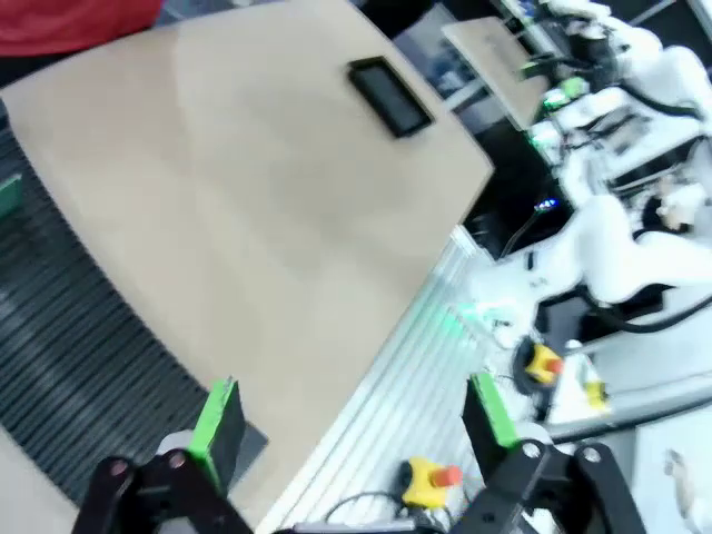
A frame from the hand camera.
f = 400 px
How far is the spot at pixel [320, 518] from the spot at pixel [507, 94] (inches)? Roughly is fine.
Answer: That's roughly 72 in.
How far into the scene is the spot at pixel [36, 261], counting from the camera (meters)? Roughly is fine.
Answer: Maybe 0.30 m.
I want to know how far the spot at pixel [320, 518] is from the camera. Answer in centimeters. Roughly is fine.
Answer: Somewhere near 54 cm.
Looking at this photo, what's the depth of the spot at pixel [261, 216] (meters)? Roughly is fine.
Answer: Maybe 0.50 m.
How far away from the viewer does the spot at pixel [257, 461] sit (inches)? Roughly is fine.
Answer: I'd say 15 in.
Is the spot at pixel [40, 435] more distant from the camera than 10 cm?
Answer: yes
